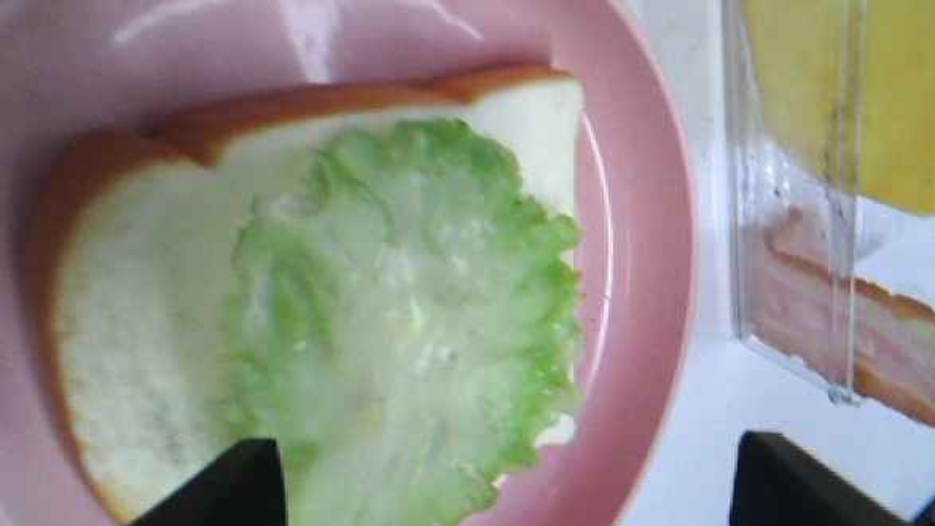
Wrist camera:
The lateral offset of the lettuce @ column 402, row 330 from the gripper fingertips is 23 millimeters left.
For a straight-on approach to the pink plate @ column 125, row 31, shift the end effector 70 millimeters left and 64 millimeters up.
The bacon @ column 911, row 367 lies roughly 194 millimeters from the fingertips.
